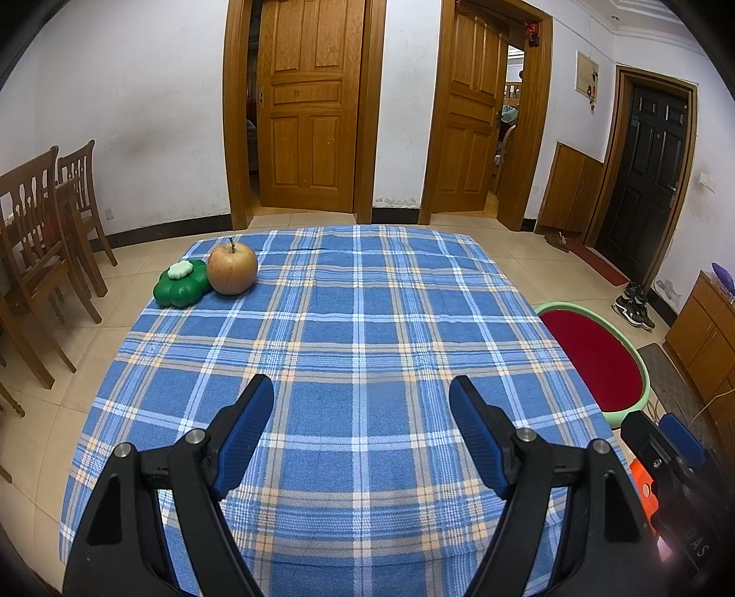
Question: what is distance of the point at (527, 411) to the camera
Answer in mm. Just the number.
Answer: 227

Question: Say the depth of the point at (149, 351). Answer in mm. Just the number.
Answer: 249

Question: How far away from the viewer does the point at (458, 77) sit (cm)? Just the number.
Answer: 154.5

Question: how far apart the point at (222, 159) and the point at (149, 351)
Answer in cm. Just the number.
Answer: 172.5

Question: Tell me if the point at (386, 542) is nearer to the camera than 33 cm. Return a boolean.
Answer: True

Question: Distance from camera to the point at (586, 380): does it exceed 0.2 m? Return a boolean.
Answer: True

